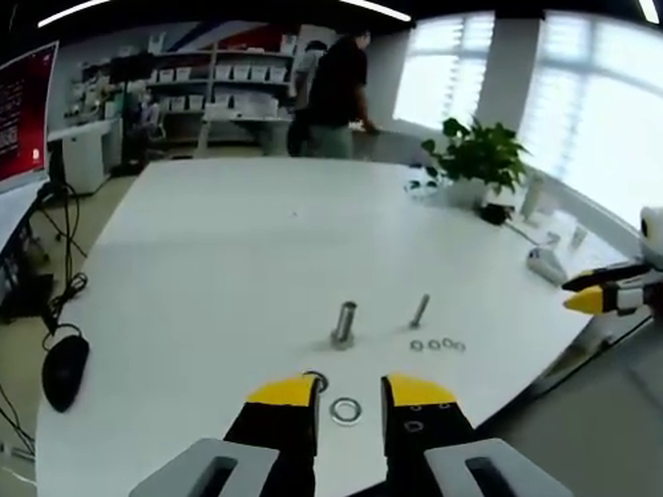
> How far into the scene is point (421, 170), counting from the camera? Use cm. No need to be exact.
142 cm
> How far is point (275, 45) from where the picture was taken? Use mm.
4077 mm
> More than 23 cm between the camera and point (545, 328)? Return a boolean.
true
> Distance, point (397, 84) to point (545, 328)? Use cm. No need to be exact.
420 cm
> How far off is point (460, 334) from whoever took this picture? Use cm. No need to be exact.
40 cm
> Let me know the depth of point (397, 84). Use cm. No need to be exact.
365 cm
